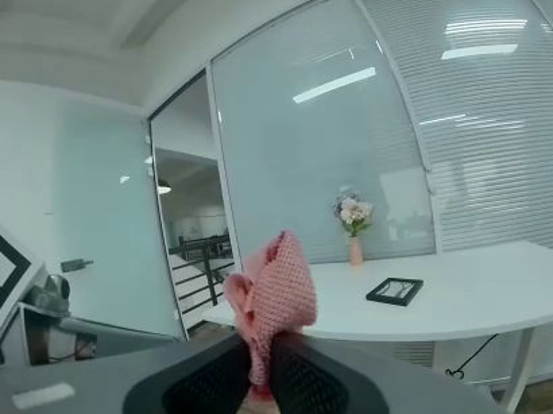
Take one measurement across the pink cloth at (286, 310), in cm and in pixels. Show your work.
Physical span ≈ 4.4 cm
Endpoints: (236, 325), (316, 302)
Apparent span = √((316 - 236)² + (325 - 302)²) = 83 px
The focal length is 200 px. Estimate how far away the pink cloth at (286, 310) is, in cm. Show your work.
Depth = focal length × physical span / apparent span = 200 × 4.4 / 83 = 10.6 cm
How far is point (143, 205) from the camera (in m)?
1.72
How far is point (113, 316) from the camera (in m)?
1.37
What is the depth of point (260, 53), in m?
1.06
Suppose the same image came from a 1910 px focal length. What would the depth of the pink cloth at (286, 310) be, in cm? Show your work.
Depth = focal length × physical span / apparent span = 1910 × 4.4 / 83 = 101.3 cm
